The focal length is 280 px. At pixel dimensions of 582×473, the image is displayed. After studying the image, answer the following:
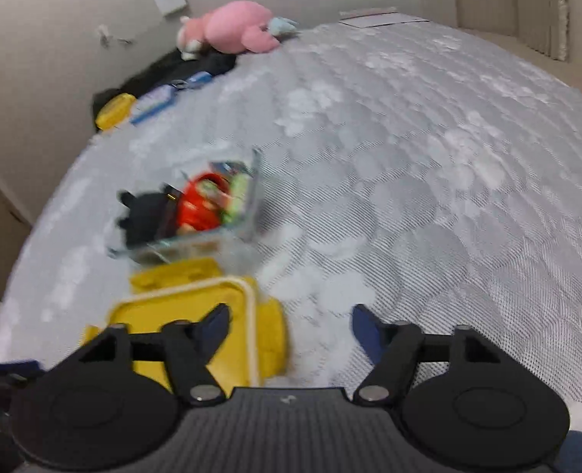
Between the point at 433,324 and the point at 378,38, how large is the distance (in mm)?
846

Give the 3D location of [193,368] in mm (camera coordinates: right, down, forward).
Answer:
(-26, 34, 67)

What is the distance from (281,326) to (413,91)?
44.5cm

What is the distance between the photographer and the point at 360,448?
0.125 feet

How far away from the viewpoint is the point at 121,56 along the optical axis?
104.2cm

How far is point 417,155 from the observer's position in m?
0.321

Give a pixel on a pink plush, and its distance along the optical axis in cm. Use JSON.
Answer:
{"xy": [242, 28], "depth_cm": 81.5}

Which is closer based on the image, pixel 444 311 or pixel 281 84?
pixel 444 311

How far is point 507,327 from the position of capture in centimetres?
17.1

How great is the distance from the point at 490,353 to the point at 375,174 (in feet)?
0.923

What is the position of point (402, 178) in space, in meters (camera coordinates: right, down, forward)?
(0.125, -0.066, 0.304)

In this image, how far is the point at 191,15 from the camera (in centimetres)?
97.7

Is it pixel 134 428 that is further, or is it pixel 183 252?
pixel 183 252

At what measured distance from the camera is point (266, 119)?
0.479 m

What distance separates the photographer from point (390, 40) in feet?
2.154

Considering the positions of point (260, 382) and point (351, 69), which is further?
point (351, 69)

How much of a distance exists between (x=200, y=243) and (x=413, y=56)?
2.105ft

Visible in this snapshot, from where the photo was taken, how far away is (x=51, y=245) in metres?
0.474
